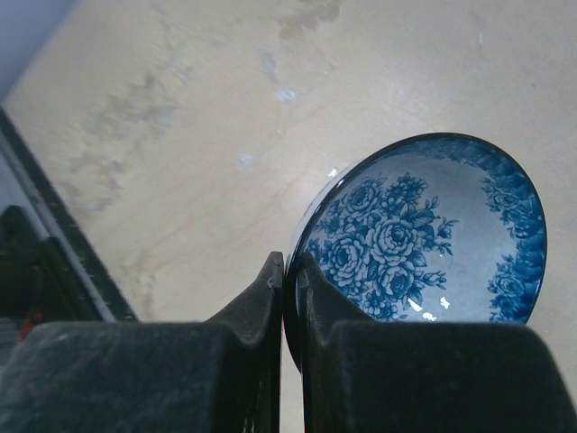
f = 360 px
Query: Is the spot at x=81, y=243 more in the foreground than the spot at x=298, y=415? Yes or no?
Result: No
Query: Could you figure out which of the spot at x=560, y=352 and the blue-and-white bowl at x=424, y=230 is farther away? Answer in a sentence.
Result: Of the spot at x=560, y=352 and the blue-and-white bowl at x=424, y=230, the more remote from the camera is the spot at x=560, y=352.
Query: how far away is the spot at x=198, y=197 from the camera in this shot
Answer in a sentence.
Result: The camera sees the spot at x=198, y=197 at a depth of 13.1 in.
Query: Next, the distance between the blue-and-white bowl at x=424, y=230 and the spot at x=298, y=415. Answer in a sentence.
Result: distance from the blue-and-white bowl at x=424, y=230 to the spot at x=298, y=415 is roughly 7.6 in
